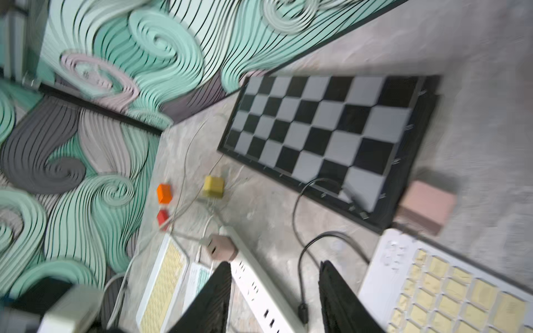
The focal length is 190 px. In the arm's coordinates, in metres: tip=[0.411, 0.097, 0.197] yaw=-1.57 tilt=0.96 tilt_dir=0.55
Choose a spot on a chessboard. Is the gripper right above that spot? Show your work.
Chessboard: at (339, 128)
Going straight down, the gripper lands at: (363, 246)
Offset right in the image ≈ -0.004 m
Offset up in the image ≈ 0.145 m
Image right, in the arm's axes = (cos(yaw), sin(yaw)) = (cos(-1.57), sin(-1.57)) = (0.001, -1.000)
Image up, in the arm's axes = (-sin(yaw), cos(yaw)) = (1.000, 0.001)
Move = offset right · image right + offset up · image up = -0.004 · (0.001, -1.000) + 0.145 · (1.000, 0.001) = (0.145, 0.004) m
Target = tip + move = (0.411, 0.097) + (0.145, 0.004) = (0.556, 0.101) m
Distance to move = √(0.145² + 0.004²) = 0.145 m
Lined up (within 0.02 m)? 0.145 ≥ 0.02, so no
